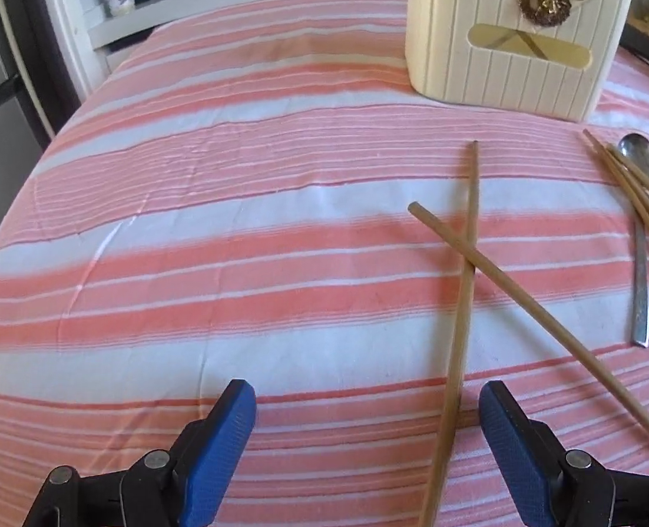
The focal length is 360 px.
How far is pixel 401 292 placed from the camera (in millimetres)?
142

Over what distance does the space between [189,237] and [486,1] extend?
0.748 ft

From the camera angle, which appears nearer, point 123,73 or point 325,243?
point 325,243

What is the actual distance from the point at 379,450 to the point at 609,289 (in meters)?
0.129

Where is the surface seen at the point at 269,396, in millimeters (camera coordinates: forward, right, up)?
(121, -20, -46)

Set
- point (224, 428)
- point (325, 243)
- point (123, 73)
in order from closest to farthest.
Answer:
point (224, 428) < point (325, 243) < point (123, 73)

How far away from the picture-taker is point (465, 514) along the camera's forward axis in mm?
88

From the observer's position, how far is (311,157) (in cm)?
20.2

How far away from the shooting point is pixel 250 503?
0.097m

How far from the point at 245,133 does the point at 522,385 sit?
0.212 m

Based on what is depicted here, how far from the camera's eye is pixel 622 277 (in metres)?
0.135

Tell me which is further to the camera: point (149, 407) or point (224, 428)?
point (149, 407)

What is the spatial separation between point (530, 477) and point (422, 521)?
0.143 ft

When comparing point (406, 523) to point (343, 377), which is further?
point (343, 377)

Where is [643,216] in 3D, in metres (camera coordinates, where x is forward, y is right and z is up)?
(0.155, 0.190, 0.033)

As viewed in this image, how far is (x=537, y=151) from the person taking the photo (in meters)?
0.198

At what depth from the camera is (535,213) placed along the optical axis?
0.164 metres

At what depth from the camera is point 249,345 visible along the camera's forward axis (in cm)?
13.4

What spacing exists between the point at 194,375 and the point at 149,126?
0.710ft

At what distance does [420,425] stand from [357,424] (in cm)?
2.1

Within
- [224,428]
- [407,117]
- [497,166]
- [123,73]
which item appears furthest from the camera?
[123,73]

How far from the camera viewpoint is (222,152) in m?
0.215

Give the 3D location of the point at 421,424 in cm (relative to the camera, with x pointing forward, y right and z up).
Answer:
(10.9, 3.1, -5.4)
